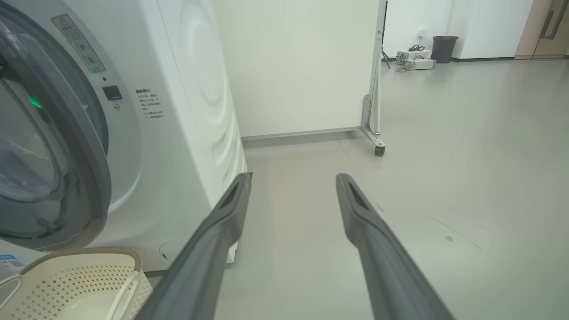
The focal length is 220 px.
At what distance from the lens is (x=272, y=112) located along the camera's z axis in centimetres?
104.2

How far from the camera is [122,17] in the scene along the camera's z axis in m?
0.270

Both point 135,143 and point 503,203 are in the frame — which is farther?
point 503,203

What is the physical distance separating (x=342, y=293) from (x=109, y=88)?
2.045 feet

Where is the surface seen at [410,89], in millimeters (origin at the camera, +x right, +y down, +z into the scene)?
(1177, -823, 2009)

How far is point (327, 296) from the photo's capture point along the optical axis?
523 millimetres

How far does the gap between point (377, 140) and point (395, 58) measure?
3185mm

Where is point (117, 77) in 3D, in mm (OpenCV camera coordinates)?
(-249, -149, 314)

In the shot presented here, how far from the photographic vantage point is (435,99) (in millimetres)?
1690

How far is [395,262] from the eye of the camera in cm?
6.7

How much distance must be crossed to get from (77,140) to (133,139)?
0.118 meters

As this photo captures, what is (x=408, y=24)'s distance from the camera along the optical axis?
314.9 centimetres

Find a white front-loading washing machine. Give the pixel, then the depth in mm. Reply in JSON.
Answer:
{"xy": [178, 110], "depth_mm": 347}

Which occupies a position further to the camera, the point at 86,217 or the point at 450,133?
the point at 450,133

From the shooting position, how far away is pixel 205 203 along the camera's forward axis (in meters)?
0.455

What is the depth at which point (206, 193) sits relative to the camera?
1.452 feet

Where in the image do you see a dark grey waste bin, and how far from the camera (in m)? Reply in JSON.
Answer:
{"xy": [444, 48], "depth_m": 3.061}

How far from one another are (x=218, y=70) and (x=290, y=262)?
60.0cm

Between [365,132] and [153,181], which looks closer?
[153,181]
